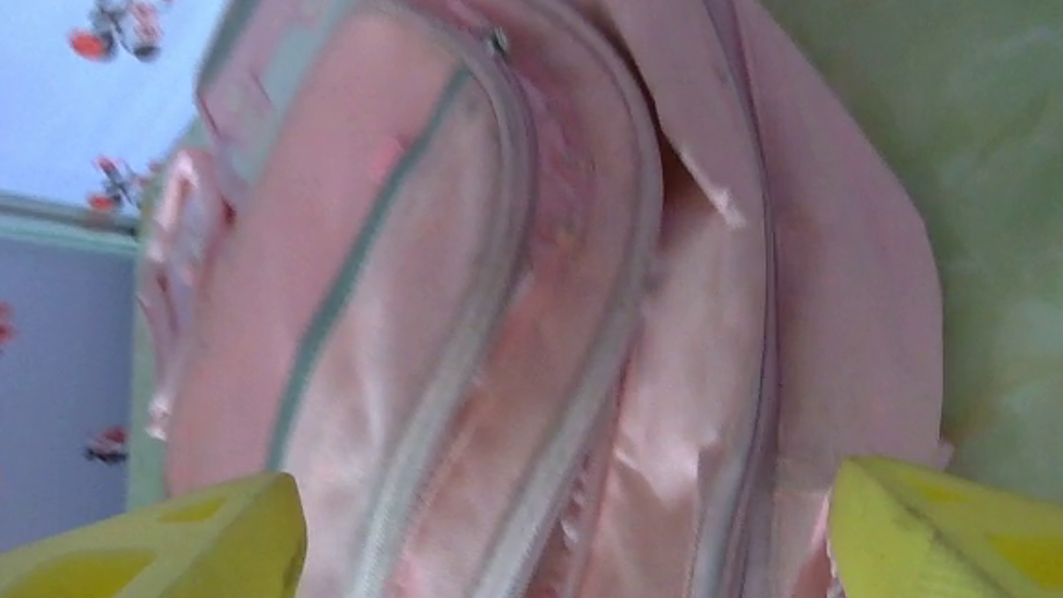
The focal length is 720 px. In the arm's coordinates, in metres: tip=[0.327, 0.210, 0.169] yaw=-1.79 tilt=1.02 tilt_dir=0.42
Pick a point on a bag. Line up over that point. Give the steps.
Bag: at (510, 329)
Spot straight below the gripper: (957, 466)
Offset right in the image ≈ -0.072 m
Offset up in the image ≈ 0.037 m
Image right, in the arm's axes = (cos(yaw), sin(yaw)) = (cos(-1.79), sin(-1.79)) = (-0.217, -0.976)
Image up, in the arm's axes = (-sin(yaw), cos(yaw)) = (0.976, -0.217)
Move = offset right × image right + offset up × image up = -0.072 × (-0.217, -0.976) + 0.037 × (0.976, -0.217) = (0.052, 0.062) m
New position = tip + move = (0.327, 0.210) + (0.052, 0.062) = (0.379, 0.272) m
Length of the move = √(0.052² + 0.062²) = 0.081 m
Already lined up (within 0.02 m)? 0.081 ≥ 0.02, so no
